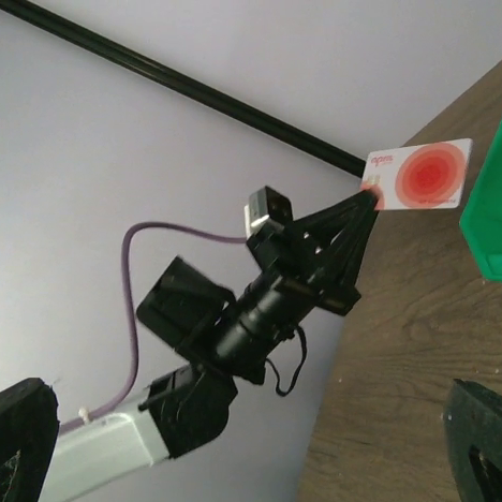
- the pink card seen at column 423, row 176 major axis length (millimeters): 78
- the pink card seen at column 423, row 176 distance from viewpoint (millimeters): 319
